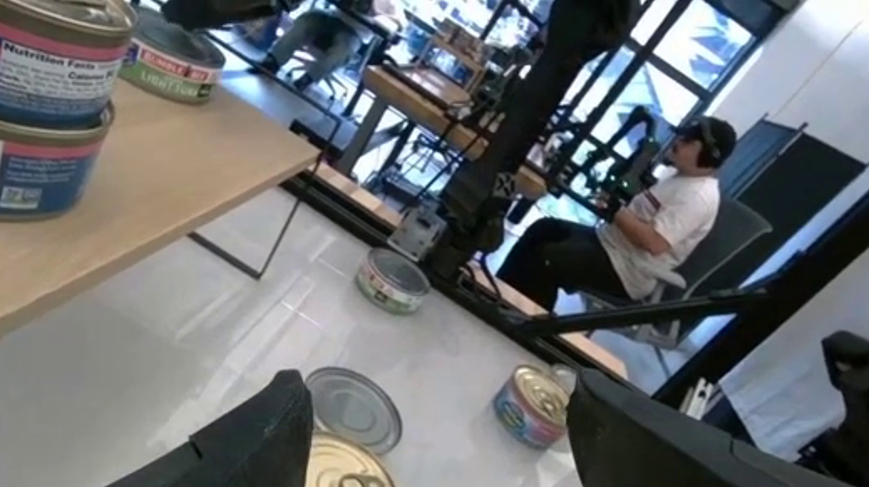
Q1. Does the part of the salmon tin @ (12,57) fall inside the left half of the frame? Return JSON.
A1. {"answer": "yes"}

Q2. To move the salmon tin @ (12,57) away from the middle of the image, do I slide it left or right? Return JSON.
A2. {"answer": "left"}

